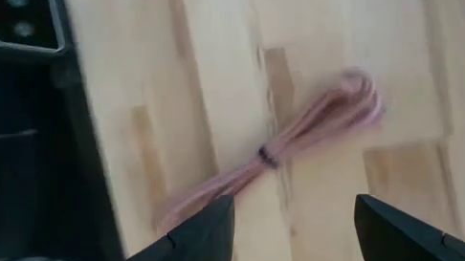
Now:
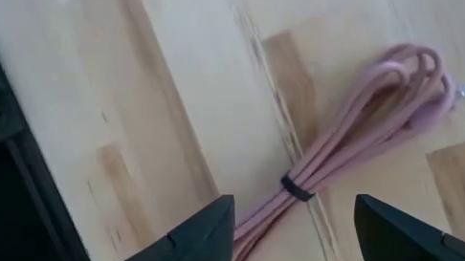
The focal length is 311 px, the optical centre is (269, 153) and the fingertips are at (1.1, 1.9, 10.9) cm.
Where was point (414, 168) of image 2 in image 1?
[353, 158]
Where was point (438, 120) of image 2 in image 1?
[369, 127]
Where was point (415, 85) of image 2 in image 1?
[357, 100]
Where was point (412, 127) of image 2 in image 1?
[352, 129]
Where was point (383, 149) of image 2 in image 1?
[331, 140]
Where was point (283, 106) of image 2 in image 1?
[270, 99]
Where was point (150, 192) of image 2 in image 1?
[164, 144]
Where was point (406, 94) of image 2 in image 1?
[351, 105]
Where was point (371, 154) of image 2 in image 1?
[325, 143]
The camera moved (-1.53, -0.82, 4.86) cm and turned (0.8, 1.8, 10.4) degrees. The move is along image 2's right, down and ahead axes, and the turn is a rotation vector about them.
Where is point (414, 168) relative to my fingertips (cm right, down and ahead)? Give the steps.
Same point in image 1: (353, 158)
Lens distortion: small
Corrected for the turn = (353, 158) rotated by (-0.8, -1.8, -10.4) degrees = (343, 148)
Disparity in x = 343 - 414 = -71 px
Pixels from centre = 343 - 269 = 74 px
Depth = (focal length * move right - pixels from centre * move ahead) / disparity = (311 * (-1.53) - 74 * 4.86) / (-71) = (-475.83 - 359.64) / (-71) = -835.47 / (-71) = 11.8 cm
Right of the camera = (x - centre x) * depth / focal length = (414 - 269) * 11.8 / 311 = 5.5 cm
Down from the camera = (y - centre y) * depth / focal length = (168 - 153) * 11.8 / 311 = 0.6 cm
From the fingertips = (right, down, depth) - fingertips = (5.5, 0.6, 11.8) - (1.1, 1.9, 10.9) = (4.4, -1.3, 0.9) cm
Between the fingers? maybe
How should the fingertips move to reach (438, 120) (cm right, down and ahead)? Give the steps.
Same point in image 1: (369, 127)
Lens distortion: small
Corrected for the turn = (369, 127) rotated by (-0.8, -1.8, -10.4) degrees = (352, 115)
Disparity in x = 352 - 438 = -86 px
Pixels from centre = 352 - 269 = 83 px
Depth = (focal length * move right - pixels from centre * move ahead) / disparity = (311 * (-1.53) - 83 * 4.86) / (-86) = (-475.83 - 403.38) / (-86) = -879.21 / (-86) = 10.2 cm
Right of the camera = (x - centre x) * depth / focal length = (438 - 269) * 10.2 / 311 = 5.5 cm
Down from the camera = (y - centre y) * depth / focal length = (120 - 153) * 10.2 / 311 = -1.1 cm
From the fingertips = (right, down, depth) - fingertips = (5.5, -1.1, 10.2) - (1.1, 1.9, 10.9) = (4.4, -3.0, -0.7) cm
Between the fingers? no
